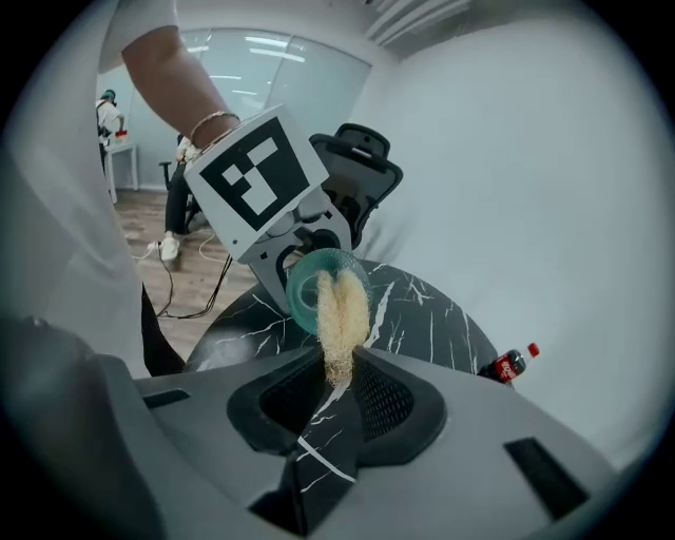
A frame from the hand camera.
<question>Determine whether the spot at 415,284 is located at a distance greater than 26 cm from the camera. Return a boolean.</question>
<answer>True</answer>
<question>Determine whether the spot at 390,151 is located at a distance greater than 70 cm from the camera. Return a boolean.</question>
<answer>True</answer>
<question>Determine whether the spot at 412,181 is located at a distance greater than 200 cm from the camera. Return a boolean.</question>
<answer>False</answer>
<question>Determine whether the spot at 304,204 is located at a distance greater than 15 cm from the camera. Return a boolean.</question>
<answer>False</answer>
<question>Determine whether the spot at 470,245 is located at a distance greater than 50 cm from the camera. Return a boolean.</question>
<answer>True</answer>
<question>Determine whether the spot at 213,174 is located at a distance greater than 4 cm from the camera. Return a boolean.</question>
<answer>True</answer>
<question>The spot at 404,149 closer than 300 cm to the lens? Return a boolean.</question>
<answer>True</answer>
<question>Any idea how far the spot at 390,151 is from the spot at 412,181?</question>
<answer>50.9 cm.</answer>
